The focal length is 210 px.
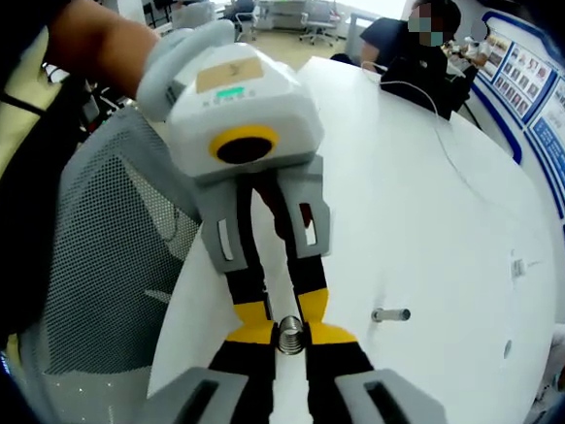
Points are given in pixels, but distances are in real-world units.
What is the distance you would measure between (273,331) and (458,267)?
0.975 ft

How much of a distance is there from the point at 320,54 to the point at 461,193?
303.8 centimetres

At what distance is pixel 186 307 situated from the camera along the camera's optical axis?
195mm

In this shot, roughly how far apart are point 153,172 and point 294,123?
186 millimetres

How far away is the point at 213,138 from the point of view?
0.07 metres

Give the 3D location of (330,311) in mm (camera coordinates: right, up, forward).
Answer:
(51, -107, 196)

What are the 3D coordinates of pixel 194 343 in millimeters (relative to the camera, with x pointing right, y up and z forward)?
(-99, -142, 175)

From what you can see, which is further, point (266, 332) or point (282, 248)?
point (282, 248)

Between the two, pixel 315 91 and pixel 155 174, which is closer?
pixel 155 174

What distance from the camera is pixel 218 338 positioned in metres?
0.18

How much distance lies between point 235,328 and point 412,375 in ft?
0.74

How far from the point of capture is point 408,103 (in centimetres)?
40.9

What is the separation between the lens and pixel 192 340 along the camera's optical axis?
177 mm

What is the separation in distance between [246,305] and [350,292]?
134 millimetres

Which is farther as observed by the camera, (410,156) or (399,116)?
(399,116)

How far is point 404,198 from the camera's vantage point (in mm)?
266

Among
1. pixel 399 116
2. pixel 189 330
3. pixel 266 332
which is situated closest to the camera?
pixel 266 332

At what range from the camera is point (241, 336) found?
0.267 ft

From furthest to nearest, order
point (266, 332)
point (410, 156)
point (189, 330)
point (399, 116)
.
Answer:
point (399, 116)
point (410, 156)
point (189, 330)
point (266, 332)

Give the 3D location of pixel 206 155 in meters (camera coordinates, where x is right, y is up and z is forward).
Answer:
(-0.032, 0.024, 0.080)

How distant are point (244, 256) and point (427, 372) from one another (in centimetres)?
27.5

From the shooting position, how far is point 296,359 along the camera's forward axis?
17.2 cm

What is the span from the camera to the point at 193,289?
205 millimetres
